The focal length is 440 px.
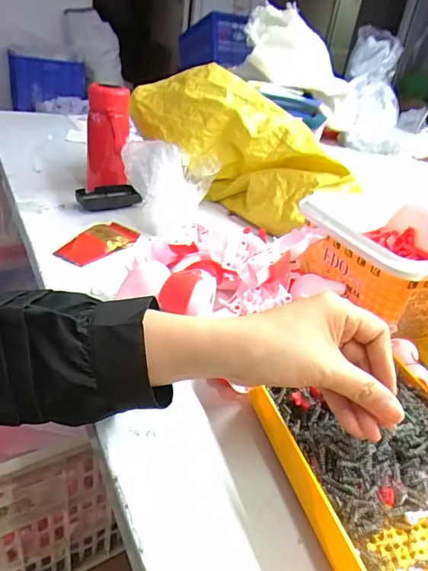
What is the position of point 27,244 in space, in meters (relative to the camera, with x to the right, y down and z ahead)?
(-0.267, -0.059, 0.627)

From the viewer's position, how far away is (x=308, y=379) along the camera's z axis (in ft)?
0.920

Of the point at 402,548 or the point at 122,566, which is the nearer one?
the point at 402,548

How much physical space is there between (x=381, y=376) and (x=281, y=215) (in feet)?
1.479

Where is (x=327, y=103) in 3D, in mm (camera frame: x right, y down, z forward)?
(360, -578, 1395)

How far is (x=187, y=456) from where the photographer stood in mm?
337

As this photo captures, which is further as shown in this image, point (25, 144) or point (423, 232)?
point (25, 144)

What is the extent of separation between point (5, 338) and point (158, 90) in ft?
2.271

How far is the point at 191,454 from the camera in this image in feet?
1.116

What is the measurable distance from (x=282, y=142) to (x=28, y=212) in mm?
434

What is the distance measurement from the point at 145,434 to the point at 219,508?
0.082m

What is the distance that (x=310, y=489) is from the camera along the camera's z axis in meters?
0.290

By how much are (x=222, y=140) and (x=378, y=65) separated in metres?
1.055

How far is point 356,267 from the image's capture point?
486 millimetres

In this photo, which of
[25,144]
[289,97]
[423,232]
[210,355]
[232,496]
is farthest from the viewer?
[289,97]

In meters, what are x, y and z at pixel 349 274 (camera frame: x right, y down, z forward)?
(0.153, -0.013, 0.497)

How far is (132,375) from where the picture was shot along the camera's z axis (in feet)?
0.962

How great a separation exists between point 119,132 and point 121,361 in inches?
23.35

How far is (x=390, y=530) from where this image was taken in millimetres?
290

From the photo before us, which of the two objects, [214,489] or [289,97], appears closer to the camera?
[214,489]

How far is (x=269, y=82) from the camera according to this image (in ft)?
4.638

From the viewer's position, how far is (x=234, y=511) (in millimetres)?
303

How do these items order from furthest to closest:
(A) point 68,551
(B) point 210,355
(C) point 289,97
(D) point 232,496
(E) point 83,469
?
(C) point 289,97 → (A) point 68,551 → (E) point 83,469 → (D) point 232,496 → (B) point 210,355
